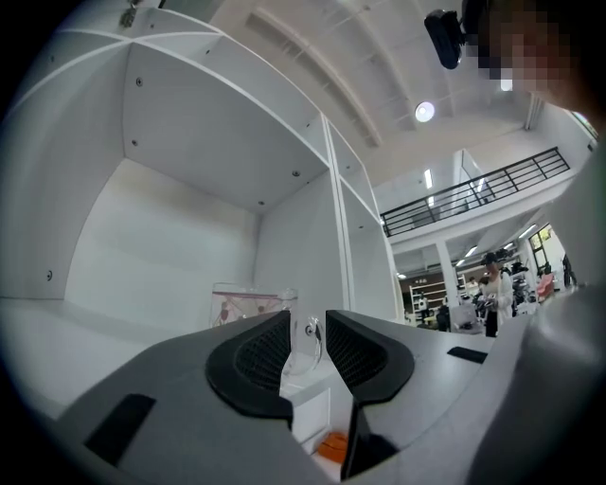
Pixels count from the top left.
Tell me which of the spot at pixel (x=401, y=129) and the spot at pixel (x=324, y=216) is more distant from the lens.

It would be the spot at pixel (x=401, y=129).

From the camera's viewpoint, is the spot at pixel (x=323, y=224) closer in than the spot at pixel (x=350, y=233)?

Yes.

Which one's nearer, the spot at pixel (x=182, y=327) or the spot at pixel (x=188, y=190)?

Looks like the spot at pixel (x=182, y=327).

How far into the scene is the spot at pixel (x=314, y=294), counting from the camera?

It's 19.8 centimetres away.

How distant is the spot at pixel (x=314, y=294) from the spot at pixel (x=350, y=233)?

Somewhere around 35.1 centimetres.

